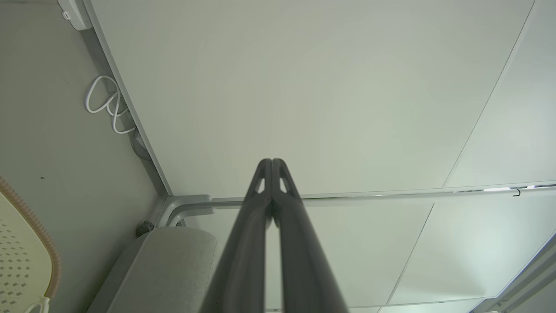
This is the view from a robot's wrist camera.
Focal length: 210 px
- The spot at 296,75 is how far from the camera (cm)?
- 63.2 cm
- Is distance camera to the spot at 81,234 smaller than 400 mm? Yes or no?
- no
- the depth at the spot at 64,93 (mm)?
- 520 mm
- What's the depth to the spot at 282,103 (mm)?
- 680 mm
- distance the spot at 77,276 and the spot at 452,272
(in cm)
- 179.1 cm
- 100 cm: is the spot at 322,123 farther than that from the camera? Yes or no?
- no
